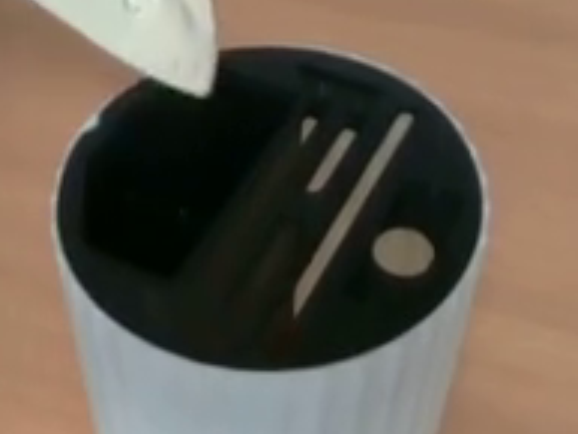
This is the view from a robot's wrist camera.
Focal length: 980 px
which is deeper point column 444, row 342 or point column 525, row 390 point column 525, row 390
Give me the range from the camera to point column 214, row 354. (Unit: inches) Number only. 12
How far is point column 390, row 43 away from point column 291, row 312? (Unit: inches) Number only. 16
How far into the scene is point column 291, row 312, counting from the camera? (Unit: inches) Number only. 12
